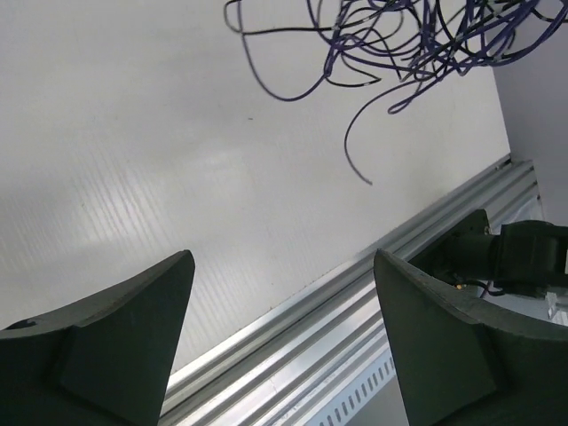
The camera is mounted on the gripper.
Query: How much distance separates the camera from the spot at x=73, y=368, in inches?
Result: 3
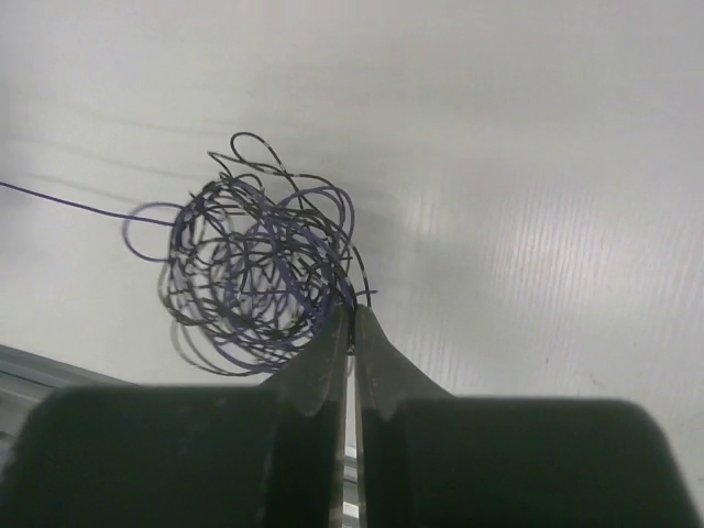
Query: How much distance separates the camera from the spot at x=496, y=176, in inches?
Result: 11
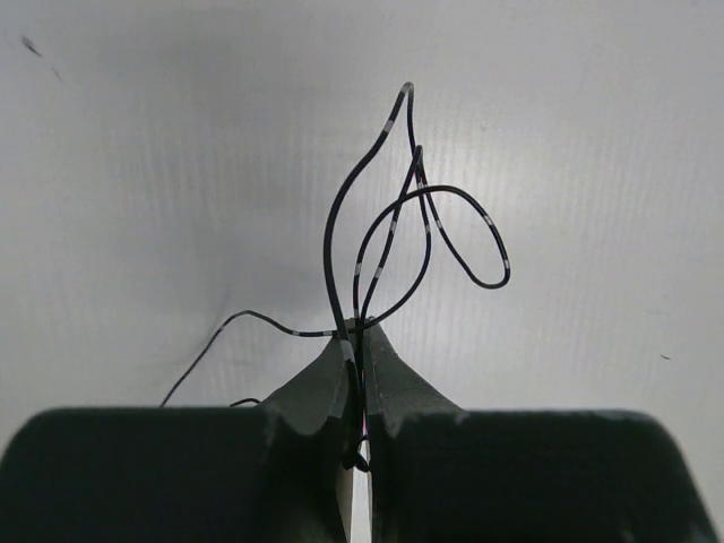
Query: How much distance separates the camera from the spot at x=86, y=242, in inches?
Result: 7
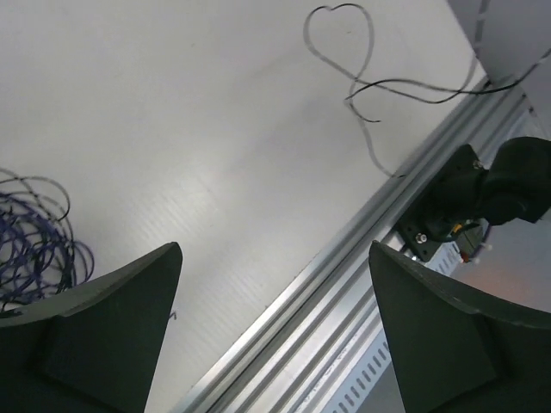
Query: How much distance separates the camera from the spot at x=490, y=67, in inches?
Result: 24
